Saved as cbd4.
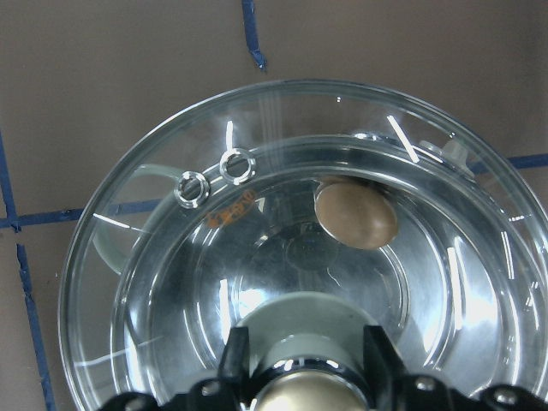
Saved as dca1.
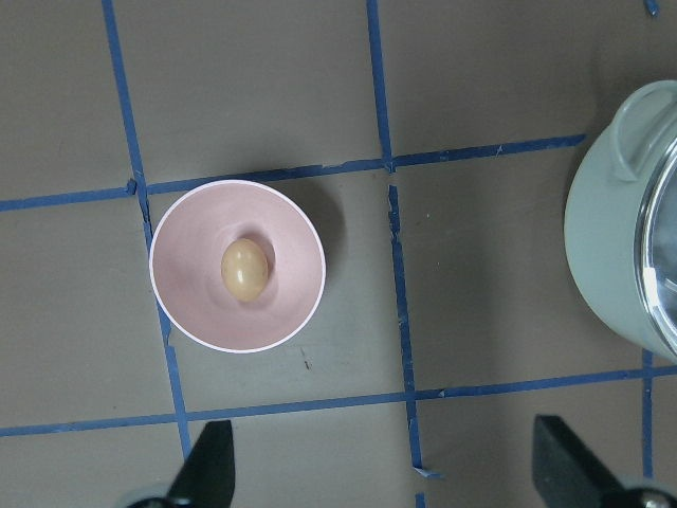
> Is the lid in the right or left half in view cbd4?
Left.
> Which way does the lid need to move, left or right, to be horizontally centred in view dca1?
Left.
